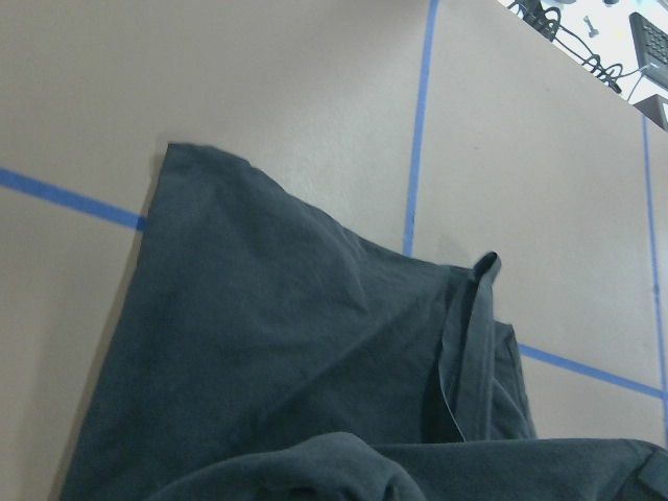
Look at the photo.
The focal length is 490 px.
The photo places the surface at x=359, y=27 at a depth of 442 mm.
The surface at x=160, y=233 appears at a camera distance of 298 mm.
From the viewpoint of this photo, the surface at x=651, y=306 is 594 mm away.
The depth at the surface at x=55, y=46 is 300 mm.
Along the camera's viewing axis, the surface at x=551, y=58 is 604 mm out.
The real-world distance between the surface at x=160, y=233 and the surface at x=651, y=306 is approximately 583 mm.
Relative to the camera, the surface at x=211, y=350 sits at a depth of 301 mm.
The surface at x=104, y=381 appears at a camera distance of 266 mm.
